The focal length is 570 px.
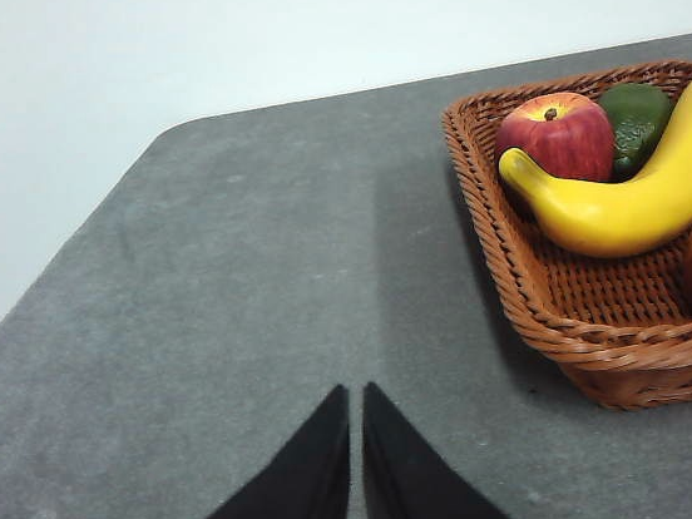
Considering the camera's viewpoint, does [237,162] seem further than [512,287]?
Yes

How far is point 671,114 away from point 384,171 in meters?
0.225

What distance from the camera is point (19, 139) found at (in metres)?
0.753

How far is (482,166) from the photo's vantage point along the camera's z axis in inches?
13.06

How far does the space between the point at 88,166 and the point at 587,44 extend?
65.1cm

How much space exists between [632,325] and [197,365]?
231 millimetres

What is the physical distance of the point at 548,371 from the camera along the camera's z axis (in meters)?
0.271

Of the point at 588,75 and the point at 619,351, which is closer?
the point at 619,351

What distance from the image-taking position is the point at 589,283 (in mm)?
306

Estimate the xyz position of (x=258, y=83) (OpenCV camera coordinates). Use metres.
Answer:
(-0.108, -0.219, 0.712)

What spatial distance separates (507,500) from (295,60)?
59.4cm

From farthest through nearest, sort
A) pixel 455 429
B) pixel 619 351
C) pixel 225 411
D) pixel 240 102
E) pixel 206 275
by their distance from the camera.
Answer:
1. pixel 240 102
2. pixel 206 275
3. pixel 225 411
4. pixel 455 429
5. pixel 619 351

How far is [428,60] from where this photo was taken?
691mm

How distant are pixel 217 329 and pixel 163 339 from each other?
0.034 m

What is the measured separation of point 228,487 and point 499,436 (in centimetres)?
12.0

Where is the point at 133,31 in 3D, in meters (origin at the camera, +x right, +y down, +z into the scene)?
(-0.253, -0.271, 0.689)

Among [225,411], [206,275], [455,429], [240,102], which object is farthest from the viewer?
[240,102]

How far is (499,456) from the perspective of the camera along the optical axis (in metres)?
0.238

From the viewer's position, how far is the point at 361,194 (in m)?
0.469

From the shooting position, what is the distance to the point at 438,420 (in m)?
0.260

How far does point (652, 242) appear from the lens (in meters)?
0.295

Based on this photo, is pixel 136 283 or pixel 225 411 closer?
pixel 225 411

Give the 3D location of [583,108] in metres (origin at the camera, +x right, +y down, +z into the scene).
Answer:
(0.139, -0.089, 0.334)
